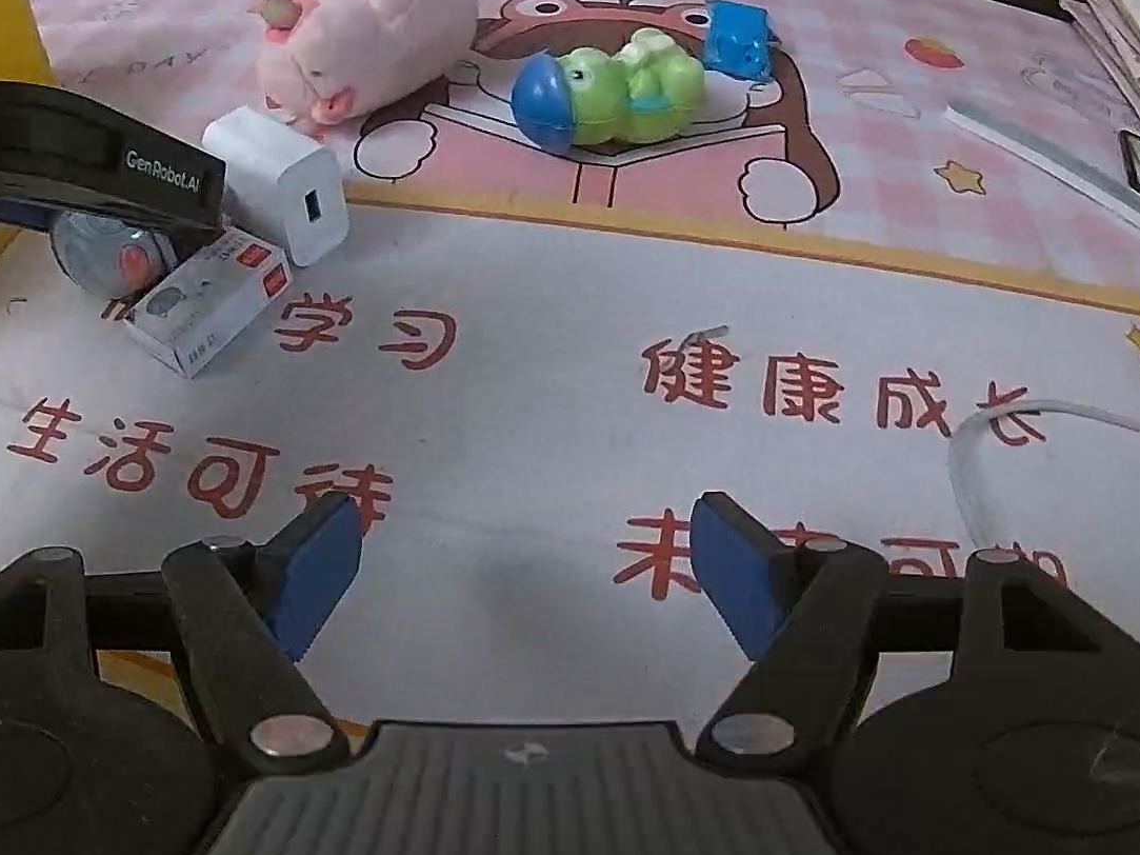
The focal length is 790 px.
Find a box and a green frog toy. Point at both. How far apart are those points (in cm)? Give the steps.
Box: pixel (195, 312), depth ≈ 24.5 cm
Green frog toy: pixel (587, 98), depth ≈ 30.2 cm
Difference across the image ≈ 15.9 cm
Depth difference = 30.2 - 24.5 = 5.7 cm
Distance = √(difference across the image² + depth difference²) = √(15.9² + 5.7²) = 16.9 cm
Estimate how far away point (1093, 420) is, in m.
0.22
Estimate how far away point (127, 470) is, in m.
0.22
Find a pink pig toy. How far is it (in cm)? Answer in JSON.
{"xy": [382, 13], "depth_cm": 31.5}
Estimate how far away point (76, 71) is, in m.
0.42
